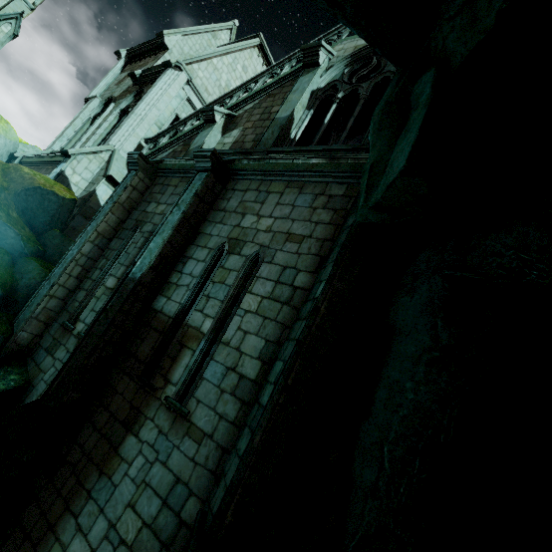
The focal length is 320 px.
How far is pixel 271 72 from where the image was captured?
1181 centimetres

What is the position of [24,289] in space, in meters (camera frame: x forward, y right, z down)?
(8.24, -6.71, 0.35)

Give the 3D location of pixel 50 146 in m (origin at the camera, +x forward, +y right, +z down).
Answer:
(17.12, -12.63, -7.23)

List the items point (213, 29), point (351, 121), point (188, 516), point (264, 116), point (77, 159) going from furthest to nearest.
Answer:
point (213, 29) > point (77, 159) > point (264, 116) > point (351, 121) > point (188, 516)

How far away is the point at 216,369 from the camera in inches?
208

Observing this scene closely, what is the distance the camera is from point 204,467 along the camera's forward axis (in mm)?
4566

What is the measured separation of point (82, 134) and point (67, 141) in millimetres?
942

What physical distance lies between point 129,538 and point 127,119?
14.6 meters

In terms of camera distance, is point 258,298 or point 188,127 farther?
point 188,127

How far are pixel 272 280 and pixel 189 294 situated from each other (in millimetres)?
1857

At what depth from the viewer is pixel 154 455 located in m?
4.99

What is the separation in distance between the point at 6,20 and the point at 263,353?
23.1m

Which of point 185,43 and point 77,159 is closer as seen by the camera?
point 77,159

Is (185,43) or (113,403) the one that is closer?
(113,403)

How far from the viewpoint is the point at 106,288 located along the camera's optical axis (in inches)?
308

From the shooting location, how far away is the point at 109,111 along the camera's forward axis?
16.5 m

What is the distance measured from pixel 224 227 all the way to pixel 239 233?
519mm

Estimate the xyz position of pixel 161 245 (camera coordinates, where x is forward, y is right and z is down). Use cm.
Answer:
(670, -245, -66)

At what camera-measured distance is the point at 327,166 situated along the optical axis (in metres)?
6.24

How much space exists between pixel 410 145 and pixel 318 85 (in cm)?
781

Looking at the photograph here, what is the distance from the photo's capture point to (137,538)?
440 cm

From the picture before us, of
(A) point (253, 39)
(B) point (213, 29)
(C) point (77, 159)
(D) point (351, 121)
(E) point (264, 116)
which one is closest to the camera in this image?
(D) point (351, 121)

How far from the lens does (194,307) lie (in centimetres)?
619
